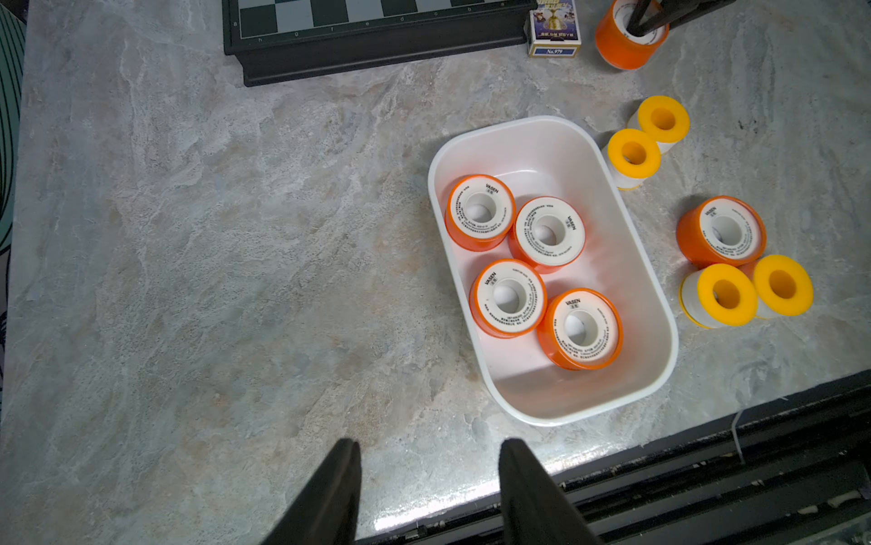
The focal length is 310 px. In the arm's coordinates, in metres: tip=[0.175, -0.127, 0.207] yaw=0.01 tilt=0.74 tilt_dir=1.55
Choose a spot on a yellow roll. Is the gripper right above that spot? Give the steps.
Yellow roll: pixel (718, 294)
Where the gripper would land: (425, 393)
Error right in the image ≈ 0.300 m
Error up in the image ≈ 0.089 m
Image right, in the arm's axes = (cos(yaw), sin(yaw)) = (cos(0.01), sin(0.01)) = (1.000, 0.010)
Image up, in the arm's axes = (-sin(yaw), cos(yaw)) = (-0.010, 1.000)
Move = error right × image right + error up × image up = 0.300 × (1.000, 0.010) + 0.089 × (-0.010, 1.000) = (0.299, 0.092) m
New position = tip + move = (0.175, -0.127) + (0.299, 0.092) = (0.474, -0.035) m
Distance to move = √(0.299² + 0.092²) = 0.313 m
Lined up (within 0.02 m)? 0.313 ≥ 0.02, so no
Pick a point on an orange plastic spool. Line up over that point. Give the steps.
Orange plastic spool: pixel (721, 230)
Where the gripper would land: (425, 393)
Error right in the image ≈ 0.320 m
Error up in the image ≈ 0.156 m
Image right, in the arm's axes = (cos(yaw), sin(yaw)) = (cos(0.01), sin(0.01)) = (1.000, 0.010)
Image up, in the arm's axes = (-sin(yaw), cos(yaw)) = (-0.010, 1.000)
Move = error right × image right + error up × image up = 0.320 × (1.000, 0.010) + 0.156 × (-0.010, 1.000) = (0.318, 0.159) m
New position = tip + move = (0.175, -0.127) + (0.318, 0.159) = (0.493, 0.032) m
Distance to move = √(0.318² + 0.159²) = 0.356 m
Lined up before moving (within 0.02 m)? 0.356 ≥ 0.02, so no
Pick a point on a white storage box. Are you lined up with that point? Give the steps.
White storage box: pixel (540, 154)
Where the gripper would land: (425, 393)
Error right in the image ≈ 0.120 m
Error up in the image ≈ 0.225 m
Image right, in the arm's axes = (cos(yaw), sin(yaw)) = (cos(0.01), sin(0.01)) = (1.000, 0.010)
Image up, in the arm's axes = (-sin(yaw), cos(yaw)) = (-0.010, 1.000)
Move = error right × image right + error up × image up = 0.120 × (1.000, 0.010) + 0.225 × (-0.010, 1.000) = (0.118, 0.226) m
New position = tip + move = (0.175, -0.127) + (0.118, 0.226) = (0.293, 0.099) m
Distance to move = √(0.118² + 0.226²) = 0.255 m
Lined up (within 0.02 m)? 0.255 ≥ 0.02, so no
